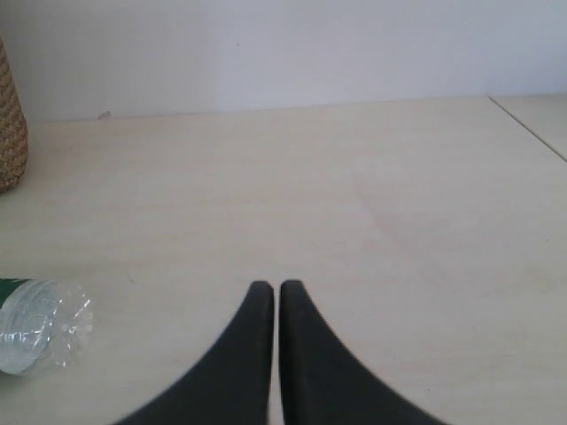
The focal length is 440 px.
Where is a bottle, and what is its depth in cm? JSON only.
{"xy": [46, 314], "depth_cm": 33.8}
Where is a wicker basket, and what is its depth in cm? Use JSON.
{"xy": [12, 121], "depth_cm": 50.7}
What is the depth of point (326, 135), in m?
0.59
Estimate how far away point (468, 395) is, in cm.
27.7
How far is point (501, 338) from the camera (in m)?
0.31
